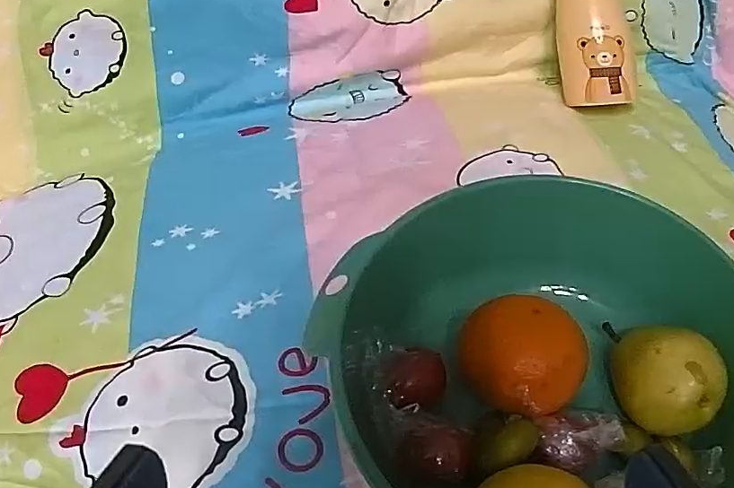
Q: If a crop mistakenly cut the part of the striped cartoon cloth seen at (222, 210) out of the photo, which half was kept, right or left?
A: right
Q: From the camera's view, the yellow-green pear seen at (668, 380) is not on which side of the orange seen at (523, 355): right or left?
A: left
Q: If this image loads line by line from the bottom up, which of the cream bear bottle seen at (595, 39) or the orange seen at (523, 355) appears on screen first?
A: the orange
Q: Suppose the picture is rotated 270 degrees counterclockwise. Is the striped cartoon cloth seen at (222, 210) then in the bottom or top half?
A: top
